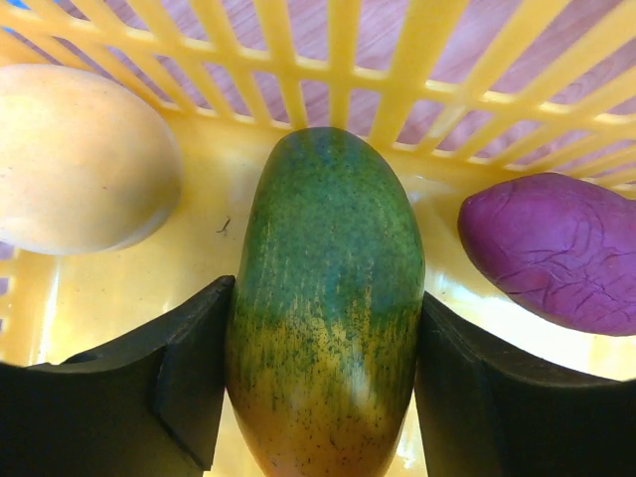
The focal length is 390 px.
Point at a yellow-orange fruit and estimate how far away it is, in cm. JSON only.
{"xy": [79, 159], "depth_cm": 10.9}
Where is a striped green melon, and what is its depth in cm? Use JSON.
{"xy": [328, 248], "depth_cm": 9.8}
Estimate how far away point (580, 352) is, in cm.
16.5
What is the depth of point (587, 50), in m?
0.076
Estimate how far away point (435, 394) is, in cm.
10.5
